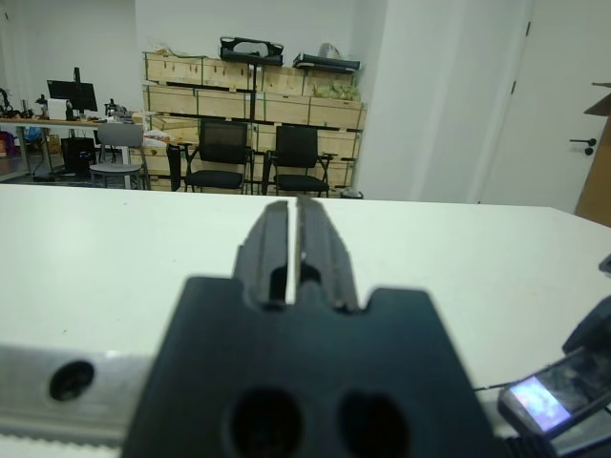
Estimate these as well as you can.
The distance from the camera to the spot at pixel (x=476, y=86) is 237 cm.
The distance from the camera to the spot at pixel (x=567, y=266) is 42 cm.
The distance from the camera to the spot at pixel (x=107, y=31) is 306 cm.
The distance from the camera to the spot at pixel (x=301, y=87) is 244 cm.
The distance from the camera to the spot at pixel (x=195, y=158) is 249 cm.
The distance from the camera to the spot at pixel (x=395, y=92) is 237 cm.
The distance separating the spot at pixel (x=107, y=31) and the spot at pixel (x=567, y=266) is roughly 424 cm.
